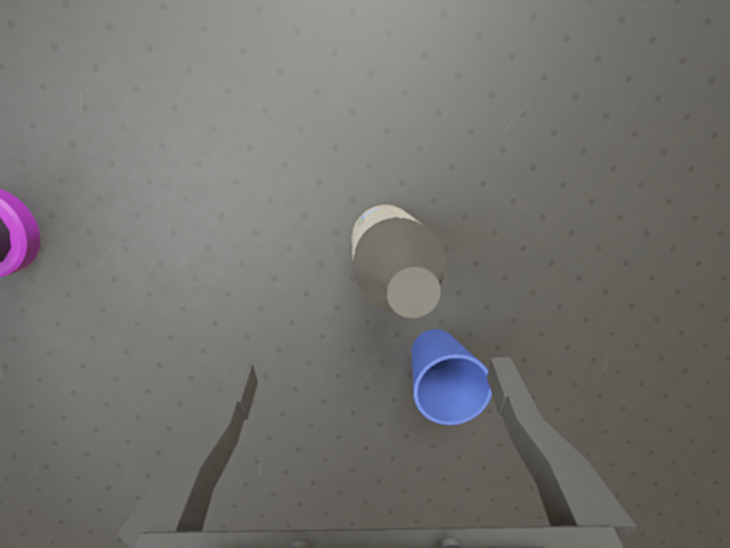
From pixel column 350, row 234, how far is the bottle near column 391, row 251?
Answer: 16.5 centimetres.
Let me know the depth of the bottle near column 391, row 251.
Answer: 23.6 centimetres.
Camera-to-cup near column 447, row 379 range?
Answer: 41.9 centimetres.
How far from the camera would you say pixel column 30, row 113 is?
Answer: 35.3 centimetres.
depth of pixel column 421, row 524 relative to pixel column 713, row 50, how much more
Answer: 14.0 centimetres.
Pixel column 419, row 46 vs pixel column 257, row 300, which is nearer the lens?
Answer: Pixel column 419, row 46.
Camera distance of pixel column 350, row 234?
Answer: 39.6 centimetres.
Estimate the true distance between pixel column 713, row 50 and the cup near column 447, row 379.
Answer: 41.7 centimetres.
